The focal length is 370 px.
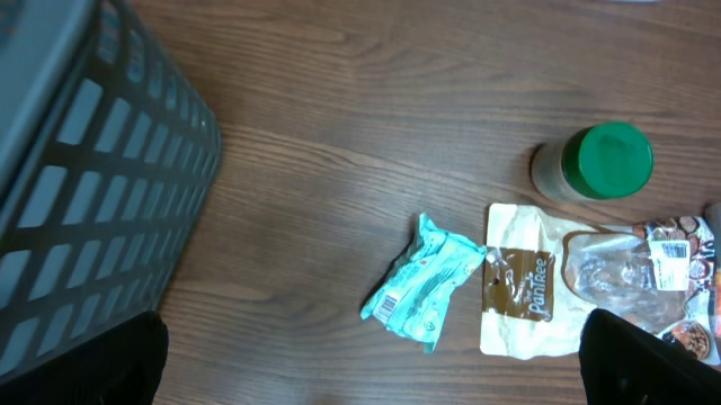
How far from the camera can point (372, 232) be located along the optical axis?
38.2 cm

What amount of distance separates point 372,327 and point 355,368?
0.149 feet

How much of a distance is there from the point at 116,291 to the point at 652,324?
47.5 centimetres

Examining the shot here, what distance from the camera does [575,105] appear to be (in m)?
0.393

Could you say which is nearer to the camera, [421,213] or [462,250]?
[462,250]

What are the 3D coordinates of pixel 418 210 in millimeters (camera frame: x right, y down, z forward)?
(59, 8, 385)

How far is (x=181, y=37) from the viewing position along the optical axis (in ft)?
1.260

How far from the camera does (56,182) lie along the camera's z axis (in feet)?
0.483

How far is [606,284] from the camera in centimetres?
36.2

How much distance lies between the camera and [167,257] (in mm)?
308

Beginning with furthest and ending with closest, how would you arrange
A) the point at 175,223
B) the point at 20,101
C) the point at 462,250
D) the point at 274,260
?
the point at 274,260 > the point at 462,250 > the point at 175,223 > the point at 20,101

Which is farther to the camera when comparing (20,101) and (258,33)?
(258,33)

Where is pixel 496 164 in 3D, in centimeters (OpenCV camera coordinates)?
(14.3, -4.1, 38.8)

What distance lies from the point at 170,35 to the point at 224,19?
0.195 feet

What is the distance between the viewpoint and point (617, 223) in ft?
1.280

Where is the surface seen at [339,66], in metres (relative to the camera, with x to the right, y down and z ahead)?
(-0.024, -0.145, 0.388)

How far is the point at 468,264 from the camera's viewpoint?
353 millimetres

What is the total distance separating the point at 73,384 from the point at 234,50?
15.16 inches

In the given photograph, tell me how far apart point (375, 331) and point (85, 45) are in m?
0.332

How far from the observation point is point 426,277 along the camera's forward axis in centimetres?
35.9

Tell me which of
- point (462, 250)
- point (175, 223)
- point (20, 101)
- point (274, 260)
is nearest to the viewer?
point (20, 101)

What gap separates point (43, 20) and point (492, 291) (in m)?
0.386
